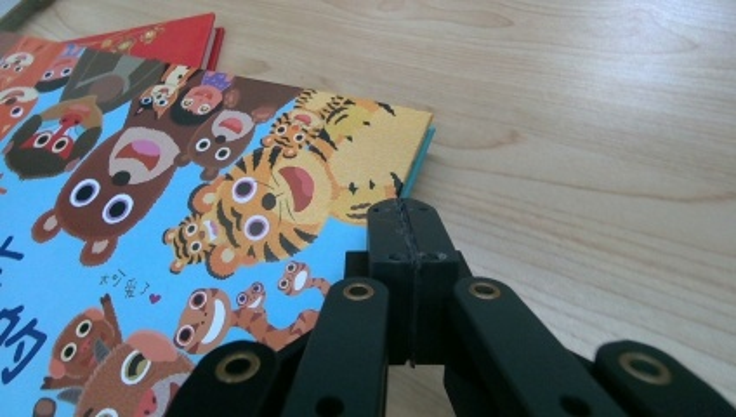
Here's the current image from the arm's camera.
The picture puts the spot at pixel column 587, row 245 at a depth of 11.5 cm.
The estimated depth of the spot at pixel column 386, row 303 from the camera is 6.6 cm.
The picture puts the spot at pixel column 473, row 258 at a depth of 12.0 cm.
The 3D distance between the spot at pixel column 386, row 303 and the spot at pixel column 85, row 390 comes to 8.2 cm.
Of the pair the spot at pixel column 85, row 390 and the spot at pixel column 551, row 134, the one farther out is the spot at pixel column 551, row 134.
